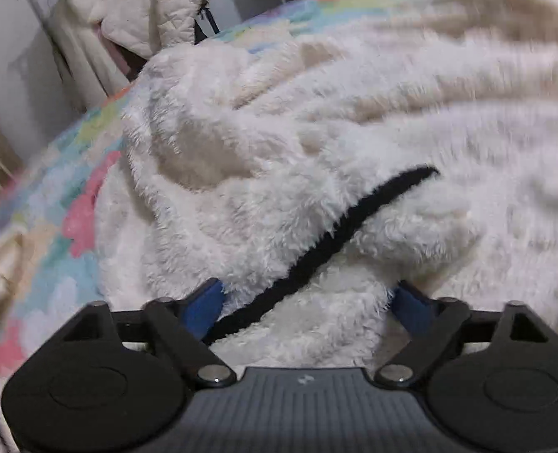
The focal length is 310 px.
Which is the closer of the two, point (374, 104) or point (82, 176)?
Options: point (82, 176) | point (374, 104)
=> point (374, 104)
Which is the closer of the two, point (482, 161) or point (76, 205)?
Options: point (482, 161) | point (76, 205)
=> point (482, 161)
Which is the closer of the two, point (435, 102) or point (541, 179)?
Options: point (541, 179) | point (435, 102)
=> point (541, 179)
